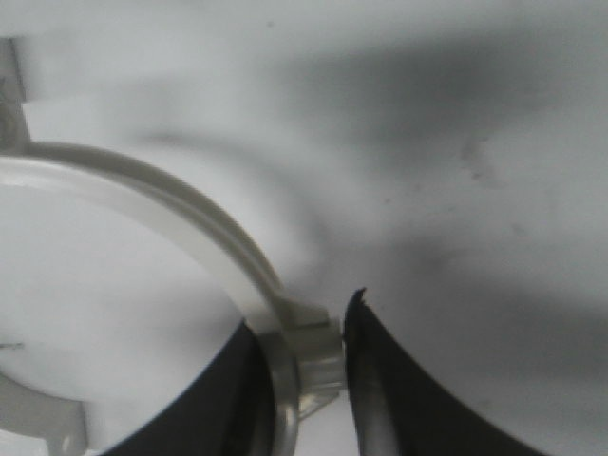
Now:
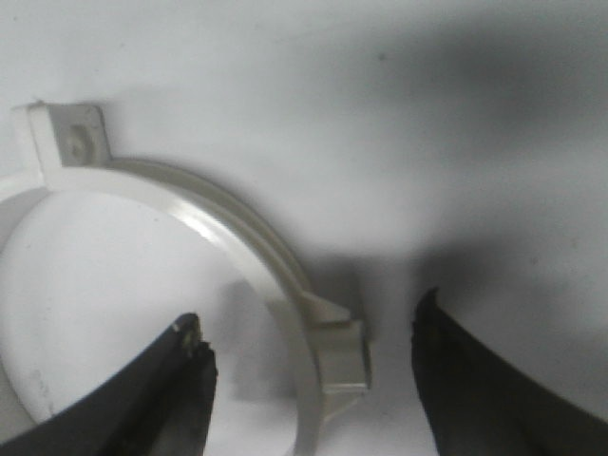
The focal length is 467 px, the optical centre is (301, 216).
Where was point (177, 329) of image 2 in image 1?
on the gripper
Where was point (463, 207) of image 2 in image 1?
[333, 153]
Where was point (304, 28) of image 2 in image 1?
out of view
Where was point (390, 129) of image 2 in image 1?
[279, 83]
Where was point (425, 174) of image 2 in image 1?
[305, 123]
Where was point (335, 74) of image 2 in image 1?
[237, 32]
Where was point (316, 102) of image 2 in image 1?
[220, 54]
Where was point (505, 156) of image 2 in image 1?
[367, 113]
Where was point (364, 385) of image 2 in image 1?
moved
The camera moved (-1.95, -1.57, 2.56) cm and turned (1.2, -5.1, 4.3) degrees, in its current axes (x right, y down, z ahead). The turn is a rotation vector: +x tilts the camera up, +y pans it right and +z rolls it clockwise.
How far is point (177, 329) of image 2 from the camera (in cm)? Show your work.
Same point in image 1: it moves with the camera, so can't triangulate
Depth: about 10.2 cm
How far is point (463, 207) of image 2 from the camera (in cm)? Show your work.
Same point in image 1: (333, 153)
Lens distortion: small
With the camera's turn undone = (333, 153) rotated by (-1.2, 5.1, -4.3) degrees = (370, 159)
Disparity in x = 370 - 463 = -93 px
Pixels from centre = 370 - 301 = 69 px
Depth = (focal length * move right - pixels from centre * move ahead) / disparity = (467 * (-1.95) - 69 * 2.56) / (-93) = (-910.65 - 176.64) / (-93) = -1087.29 / (-93) = 11.7 cm
